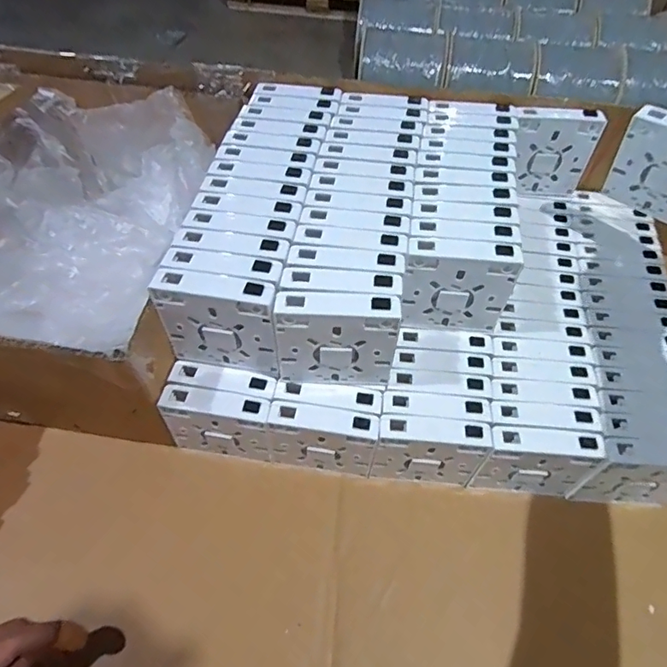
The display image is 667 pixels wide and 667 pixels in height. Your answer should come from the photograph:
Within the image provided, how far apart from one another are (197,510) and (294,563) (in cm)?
9.3

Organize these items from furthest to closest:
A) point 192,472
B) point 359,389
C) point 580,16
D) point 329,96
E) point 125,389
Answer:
1. point 580,16
2. point 329,96
3. point 192,472
4. point 359,389
5. point 125,389

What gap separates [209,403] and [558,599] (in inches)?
12.19

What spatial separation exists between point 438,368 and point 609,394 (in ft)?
0.459

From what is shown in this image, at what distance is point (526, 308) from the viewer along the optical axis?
17.34 inches

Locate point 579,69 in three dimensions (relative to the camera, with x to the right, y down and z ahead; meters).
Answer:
(0.981, -1.053, 1.915)

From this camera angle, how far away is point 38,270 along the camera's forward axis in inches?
15.01

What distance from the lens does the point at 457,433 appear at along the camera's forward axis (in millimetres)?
367

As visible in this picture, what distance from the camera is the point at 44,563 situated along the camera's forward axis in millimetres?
374

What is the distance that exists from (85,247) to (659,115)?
1.636 feet

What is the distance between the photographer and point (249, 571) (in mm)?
384

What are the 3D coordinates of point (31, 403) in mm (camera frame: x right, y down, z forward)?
(-259, 60, 411)

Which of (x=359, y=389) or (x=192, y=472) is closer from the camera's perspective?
(x=359, y=389)

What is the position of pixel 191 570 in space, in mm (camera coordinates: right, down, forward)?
(-112, 189, 381)

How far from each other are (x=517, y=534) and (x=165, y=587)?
0.941ft

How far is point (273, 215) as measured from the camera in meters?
0.368

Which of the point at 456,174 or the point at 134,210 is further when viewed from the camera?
the point at 134,210

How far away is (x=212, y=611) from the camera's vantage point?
0.363 meters

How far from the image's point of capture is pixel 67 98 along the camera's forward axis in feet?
1.620

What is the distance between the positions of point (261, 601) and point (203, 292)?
241mm

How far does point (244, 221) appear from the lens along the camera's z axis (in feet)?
1.197

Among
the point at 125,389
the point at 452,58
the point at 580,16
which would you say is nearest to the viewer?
the point at 125,389

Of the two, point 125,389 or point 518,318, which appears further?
point 518,318
